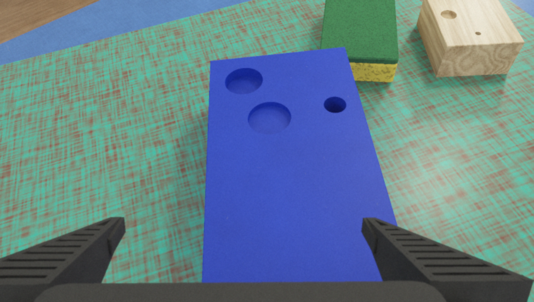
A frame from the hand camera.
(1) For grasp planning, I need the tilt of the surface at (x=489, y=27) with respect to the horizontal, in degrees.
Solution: 0°
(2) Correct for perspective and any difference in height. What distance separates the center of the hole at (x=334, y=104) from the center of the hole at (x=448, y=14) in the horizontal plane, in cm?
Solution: 15.2 centimeters
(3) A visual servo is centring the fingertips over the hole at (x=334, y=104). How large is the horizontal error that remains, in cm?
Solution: 11.7 centimeters
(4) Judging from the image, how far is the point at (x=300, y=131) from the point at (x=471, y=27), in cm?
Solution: 18.0 centimeters
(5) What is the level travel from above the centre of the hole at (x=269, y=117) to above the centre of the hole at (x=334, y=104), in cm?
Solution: 4.3 centimeters
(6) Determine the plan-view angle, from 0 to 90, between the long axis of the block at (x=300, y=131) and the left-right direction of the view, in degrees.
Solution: 86°
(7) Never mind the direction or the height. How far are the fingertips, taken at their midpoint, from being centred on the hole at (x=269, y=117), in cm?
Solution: 9.9 centimeters
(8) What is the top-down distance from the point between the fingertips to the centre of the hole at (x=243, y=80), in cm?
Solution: 13.5 centimeters
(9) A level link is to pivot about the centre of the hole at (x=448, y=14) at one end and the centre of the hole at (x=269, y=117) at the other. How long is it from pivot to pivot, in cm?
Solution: 18.9 centimeters
